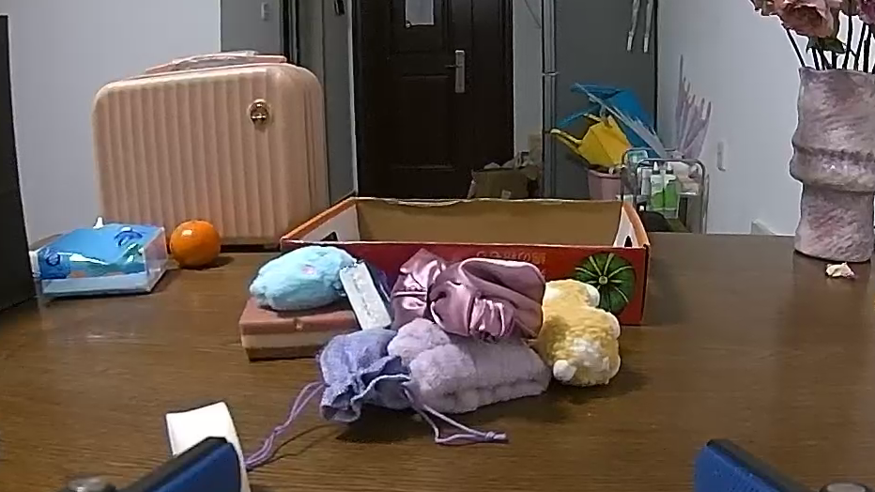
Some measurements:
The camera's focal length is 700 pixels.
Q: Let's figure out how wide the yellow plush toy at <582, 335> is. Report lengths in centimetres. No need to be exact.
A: To grasp the yellow plush toy at <582, 335>, the gripper must open about 6 centimetres.
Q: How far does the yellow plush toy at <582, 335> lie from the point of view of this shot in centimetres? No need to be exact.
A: The yellow plush toy at <582, 335> appears at a camera distance of 46 centimetres.
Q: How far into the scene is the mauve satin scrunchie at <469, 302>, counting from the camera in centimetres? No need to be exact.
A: The mauve satin scrunchie at <469, 302> appears at a camera distance of 43 centimetres.
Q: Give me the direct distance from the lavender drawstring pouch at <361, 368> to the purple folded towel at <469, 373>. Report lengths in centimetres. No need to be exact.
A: The distance separating the lavender drawstring pouch at <361, 368> and the purple folded towel at <469, 373> is roughly 7 centimetres.
